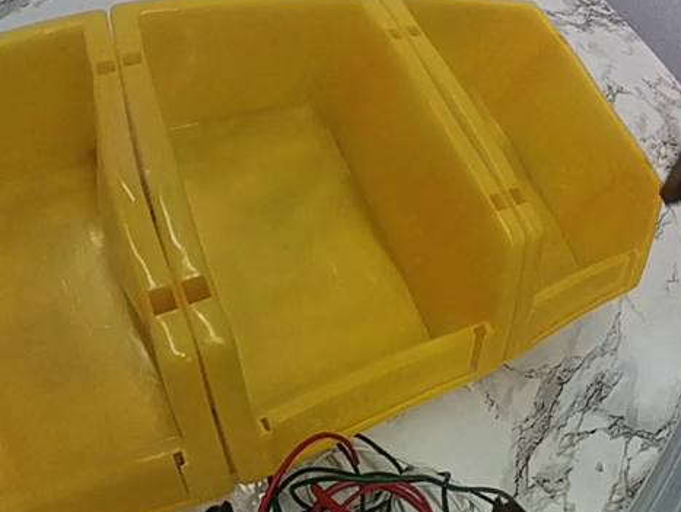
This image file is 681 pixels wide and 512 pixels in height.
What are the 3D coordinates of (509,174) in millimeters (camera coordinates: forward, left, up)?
(181, -65, 32)

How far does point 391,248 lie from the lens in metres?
0.238

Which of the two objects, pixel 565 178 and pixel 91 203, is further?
pixel 565 178

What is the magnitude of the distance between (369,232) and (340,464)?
112 mm

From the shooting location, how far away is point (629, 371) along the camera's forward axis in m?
0.263

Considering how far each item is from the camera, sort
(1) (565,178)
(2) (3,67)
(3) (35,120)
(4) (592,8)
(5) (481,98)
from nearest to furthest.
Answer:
1. (2) (3,67)
2. (3) (35,120)
3. (1) (565,178)
4. (5) (481,98)
5. (4) (592,8)

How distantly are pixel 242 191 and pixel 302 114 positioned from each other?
61mm

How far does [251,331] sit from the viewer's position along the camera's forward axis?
0.675ft

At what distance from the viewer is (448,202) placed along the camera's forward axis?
0.632ft

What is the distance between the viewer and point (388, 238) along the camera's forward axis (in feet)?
0.780

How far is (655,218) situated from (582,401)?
11.0 centimetres

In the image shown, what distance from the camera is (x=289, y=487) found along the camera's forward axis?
0.556 feet

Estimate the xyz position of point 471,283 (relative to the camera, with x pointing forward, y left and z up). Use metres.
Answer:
(0.192, -0.053, -0.011)

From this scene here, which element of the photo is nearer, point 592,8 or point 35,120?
point 35,120

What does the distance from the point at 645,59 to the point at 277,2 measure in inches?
18.71

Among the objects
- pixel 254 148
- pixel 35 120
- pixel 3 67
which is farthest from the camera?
pixel 254 148

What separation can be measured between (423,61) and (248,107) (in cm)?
9.8

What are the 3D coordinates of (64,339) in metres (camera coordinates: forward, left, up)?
(0.180, 0.114, -0.033)

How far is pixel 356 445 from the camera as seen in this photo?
0.199m

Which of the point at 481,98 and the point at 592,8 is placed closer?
the point at 481,98

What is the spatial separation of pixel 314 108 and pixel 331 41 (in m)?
0.046

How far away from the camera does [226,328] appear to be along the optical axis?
12.7 centimetres

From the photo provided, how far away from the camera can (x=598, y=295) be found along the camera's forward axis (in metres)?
0.234
